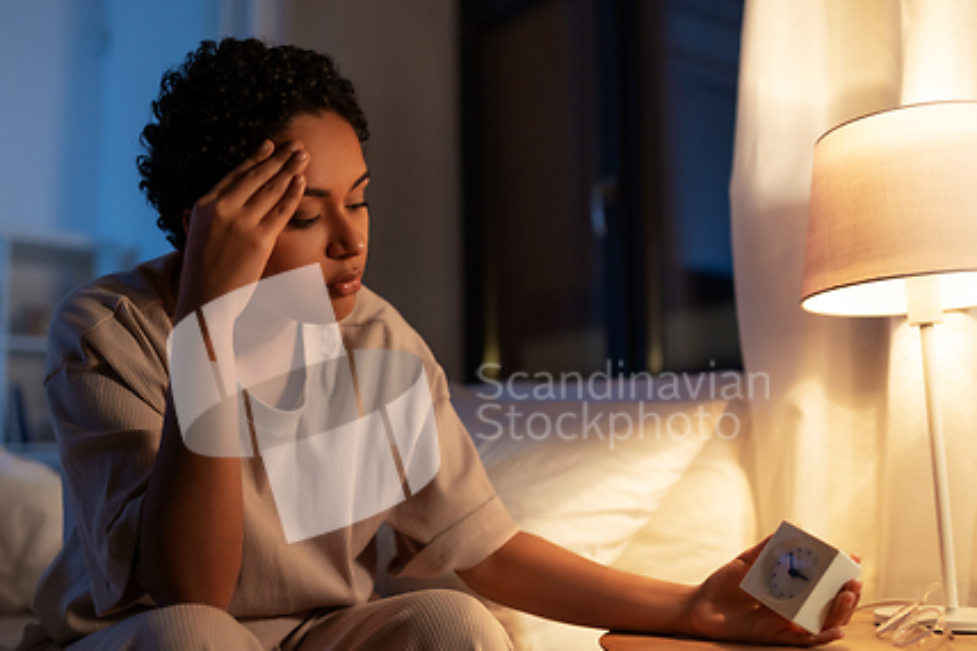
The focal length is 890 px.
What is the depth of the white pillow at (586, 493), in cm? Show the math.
Edge pixels: (476, 412), (718, 412)
True span ~ 35.4 cm
Apparent span = 718 - 476 = 242 px
Depth = focal length * true span / apparent span = 890 * 35.4 / 242 = 130.2 cm
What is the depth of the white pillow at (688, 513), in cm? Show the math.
Edge pixels: (744, 439), (641, 574)
True span ~ 24.5 cm
Apparent span = sqrt((744 - 641)**2 + (574 - 439)**2) = 170 px
Depth = focal length * true span / apparent span = 890 * 24.5 / 170 = 128.3 cm
